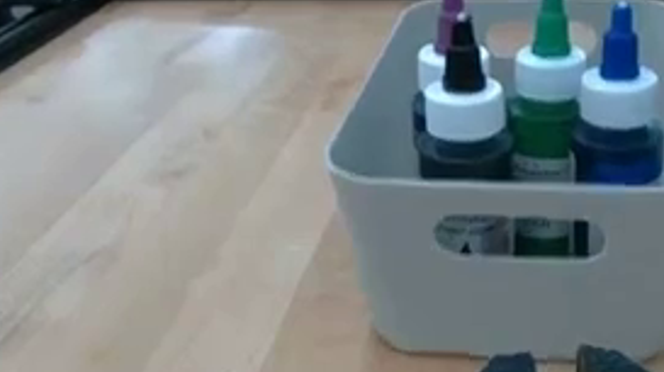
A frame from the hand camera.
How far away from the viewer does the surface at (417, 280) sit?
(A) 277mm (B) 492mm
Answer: (A)
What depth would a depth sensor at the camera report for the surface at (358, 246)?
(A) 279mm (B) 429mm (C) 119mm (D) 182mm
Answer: (A)
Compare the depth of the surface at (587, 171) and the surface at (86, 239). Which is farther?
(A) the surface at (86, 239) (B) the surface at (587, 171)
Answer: (A)
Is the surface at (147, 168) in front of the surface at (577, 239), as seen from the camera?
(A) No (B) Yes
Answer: (A)
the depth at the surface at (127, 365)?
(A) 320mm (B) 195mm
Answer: (A)
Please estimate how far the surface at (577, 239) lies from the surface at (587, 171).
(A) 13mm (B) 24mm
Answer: (B)
